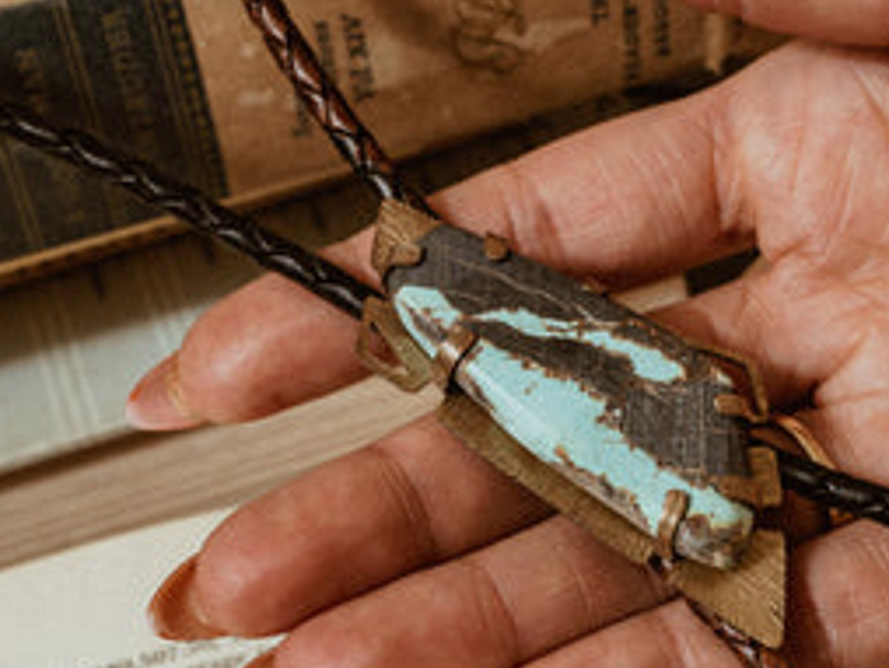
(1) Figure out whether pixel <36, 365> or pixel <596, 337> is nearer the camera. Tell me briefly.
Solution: Pixel <596, 337> is nearer the lens.
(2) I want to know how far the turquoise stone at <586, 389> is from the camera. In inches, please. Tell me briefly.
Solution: Somewhere near 9.5 inches.
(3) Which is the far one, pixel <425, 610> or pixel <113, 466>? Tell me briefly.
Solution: The farther one is pixel <113, 466>.
